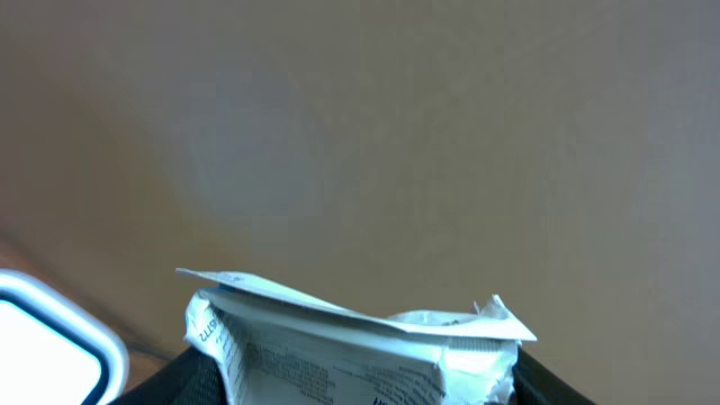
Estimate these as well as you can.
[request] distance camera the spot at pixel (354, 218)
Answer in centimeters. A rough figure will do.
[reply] 22 centimeters
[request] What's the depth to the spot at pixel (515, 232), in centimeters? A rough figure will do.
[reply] 22 centimeters
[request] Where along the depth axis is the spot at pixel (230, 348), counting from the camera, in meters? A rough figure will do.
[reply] 0.08 meters
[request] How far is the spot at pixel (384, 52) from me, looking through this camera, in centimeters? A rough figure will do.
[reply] 17 centimeters
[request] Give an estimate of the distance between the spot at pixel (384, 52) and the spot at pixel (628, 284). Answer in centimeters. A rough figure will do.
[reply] 21 centimeters
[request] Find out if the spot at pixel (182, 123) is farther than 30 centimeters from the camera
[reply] no
